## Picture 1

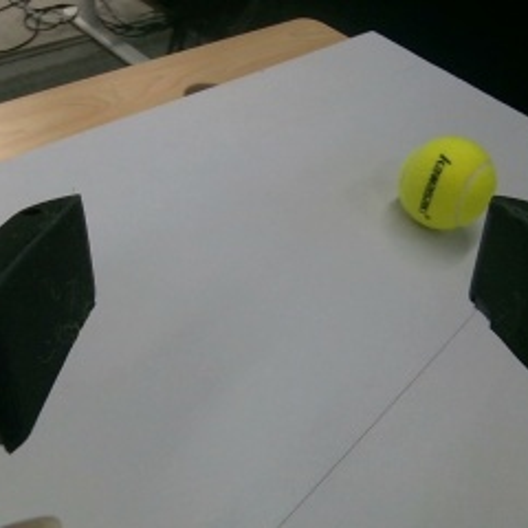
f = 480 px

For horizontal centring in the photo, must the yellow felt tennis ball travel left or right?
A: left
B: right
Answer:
A
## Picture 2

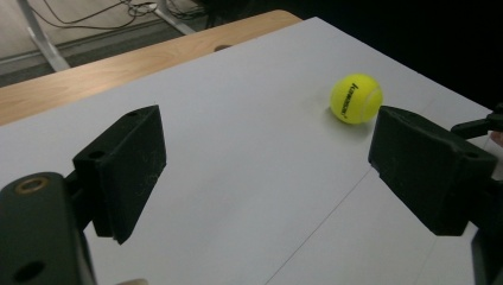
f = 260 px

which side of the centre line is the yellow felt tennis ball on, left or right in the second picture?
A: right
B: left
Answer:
A
